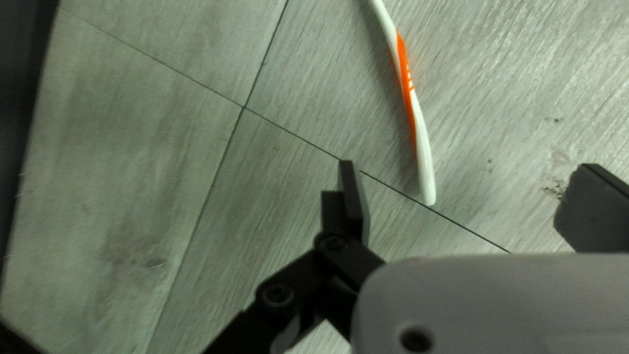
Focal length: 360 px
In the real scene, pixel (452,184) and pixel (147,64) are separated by 8.0 inches, point to point.
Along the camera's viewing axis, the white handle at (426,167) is 7.7 inches out.
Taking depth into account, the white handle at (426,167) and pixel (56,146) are 10.5 inches apart.
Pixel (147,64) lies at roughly 9.3 inches from the camera.
